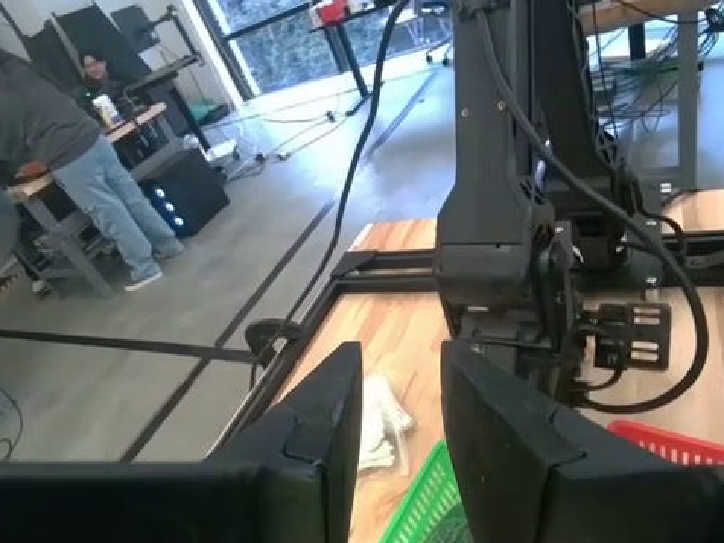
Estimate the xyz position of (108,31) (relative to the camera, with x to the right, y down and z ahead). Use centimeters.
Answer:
(-188.4, -178.8, 364.7)

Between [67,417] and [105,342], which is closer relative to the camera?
[67,417]

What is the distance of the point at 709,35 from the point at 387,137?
207.7cm

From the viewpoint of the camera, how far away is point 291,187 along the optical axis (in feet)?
12.37

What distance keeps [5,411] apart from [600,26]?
3.31m

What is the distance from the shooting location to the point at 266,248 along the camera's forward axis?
3.07m

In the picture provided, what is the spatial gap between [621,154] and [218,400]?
75.55 inches

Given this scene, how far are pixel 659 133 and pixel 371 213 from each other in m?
1.48

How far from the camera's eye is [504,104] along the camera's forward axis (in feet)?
0.95

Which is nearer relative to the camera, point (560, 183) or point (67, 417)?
point (560, 183)

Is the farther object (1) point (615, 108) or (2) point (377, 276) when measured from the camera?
(1) point (615, 108)

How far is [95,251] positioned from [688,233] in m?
3.83

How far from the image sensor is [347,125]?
448.0cm

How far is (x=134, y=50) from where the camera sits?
3818 mm

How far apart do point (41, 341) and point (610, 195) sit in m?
3.68

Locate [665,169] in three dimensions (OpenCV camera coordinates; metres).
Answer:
(1.274, -0.428, 2.056)

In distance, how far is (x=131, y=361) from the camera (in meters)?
2.60

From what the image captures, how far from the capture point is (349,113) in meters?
4.76

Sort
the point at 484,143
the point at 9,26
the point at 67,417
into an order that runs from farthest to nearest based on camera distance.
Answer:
the point at 9,26 > the point at 67,417 > the point at 484,143

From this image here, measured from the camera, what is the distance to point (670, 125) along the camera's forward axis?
90.56 inches

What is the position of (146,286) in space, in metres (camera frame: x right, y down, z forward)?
(-1.454, 0.103, 3.316)

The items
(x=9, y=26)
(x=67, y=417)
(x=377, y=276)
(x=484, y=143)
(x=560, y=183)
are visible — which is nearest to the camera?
(x=484, y=143)

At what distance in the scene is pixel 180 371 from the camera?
2354mm
